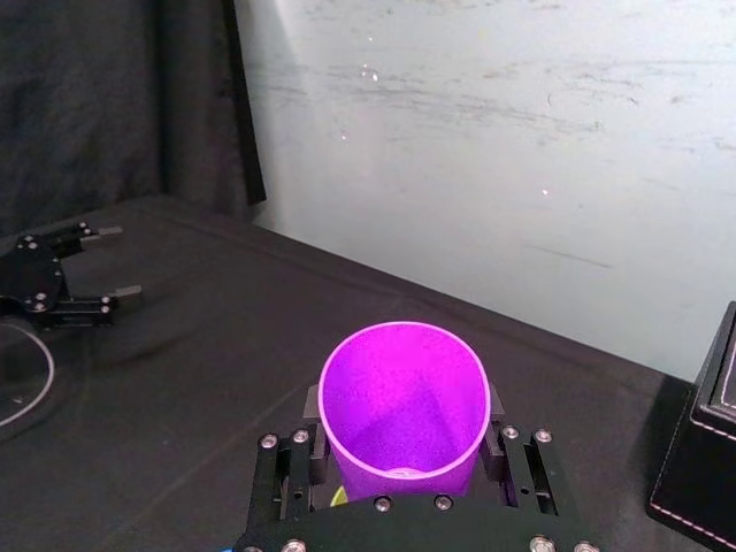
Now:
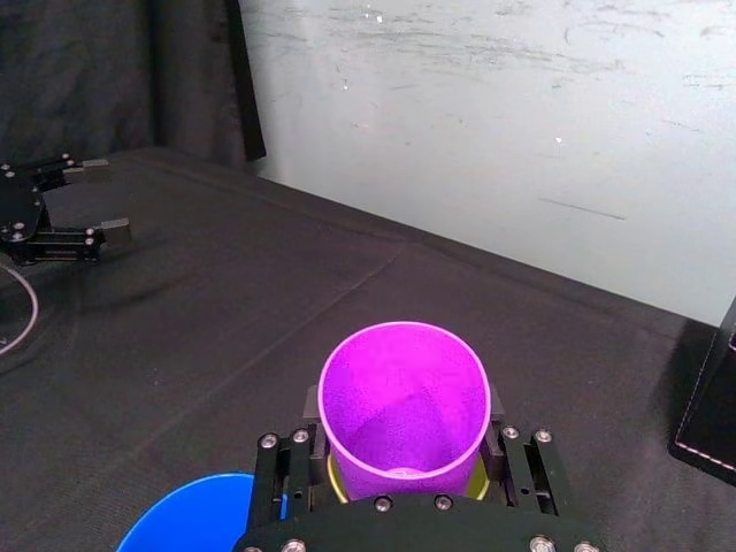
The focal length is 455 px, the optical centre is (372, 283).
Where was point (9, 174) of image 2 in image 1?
[32, 245]
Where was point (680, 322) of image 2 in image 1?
[657, 379]
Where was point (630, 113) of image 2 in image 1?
[611, 170]
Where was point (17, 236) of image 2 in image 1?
[39, 306]
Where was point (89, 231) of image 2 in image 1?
[104, 299]
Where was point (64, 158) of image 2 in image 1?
[82, 226]
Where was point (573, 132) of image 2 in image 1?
[558, 186]
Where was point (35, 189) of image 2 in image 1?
[55, 259]
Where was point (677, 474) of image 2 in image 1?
[653, 534]
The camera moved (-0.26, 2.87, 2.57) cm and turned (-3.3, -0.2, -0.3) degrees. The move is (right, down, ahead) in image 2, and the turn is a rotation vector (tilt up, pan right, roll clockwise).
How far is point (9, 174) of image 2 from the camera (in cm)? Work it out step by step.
In image 1: (32, 245)
Lens distortion: small
With the camera's turn undone = (32, 245) rotated by (3.3, 0.2, 0.3) degrees = (33, 217)
Shift in y = 217 - 174 = 43 px
Pixels from centre = 217 - 283 = -66 px
Depth = (focal length * move down - pixels from centre * move ahead) / shift = (455 * 2.87 - (-66) * 2.57) / 43 = (1305.85 - (-169.62)) / 43 = 1475.47 / 43 = 34.3 cm
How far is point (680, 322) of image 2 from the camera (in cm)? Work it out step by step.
In image 1: (657, 379)
Lens distortion: small
With the camera's turn undone = (657, 379) rotated by (3.3, 0.2, 0.3) degrees = (656, 354)
Shift in y = 354 - 322 = 32 px
Pixels from centre = 354 - 283 = 71 px
Depth = (focal length * move down - pixels from centre * move ahead) / shift = (455 * 2.87 - 71 * 2.57) / 32 = (1305.85 - 182.47) / 32 = 1123.38 / 32 = 35.1 cm
